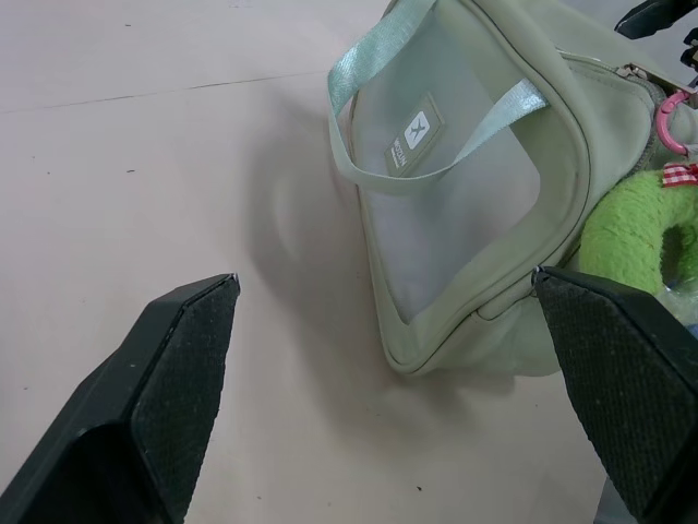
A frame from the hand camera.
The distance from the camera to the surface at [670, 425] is 6 centimetres.
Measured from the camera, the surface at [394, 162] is 24 centimetres away.
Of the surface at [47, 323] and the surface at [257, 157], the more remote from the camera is the surface at [257, 157].
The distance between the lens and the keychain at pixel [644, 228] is 14 centimetres.
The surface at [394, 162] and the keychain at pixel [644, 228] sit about 13 centimetres from each other.
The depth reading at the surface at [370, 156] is 26 centimetres.
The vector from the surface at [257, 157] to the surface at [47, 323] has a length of 17 centimetres.
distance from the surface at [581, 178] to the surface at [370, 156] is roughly 13 centimetres
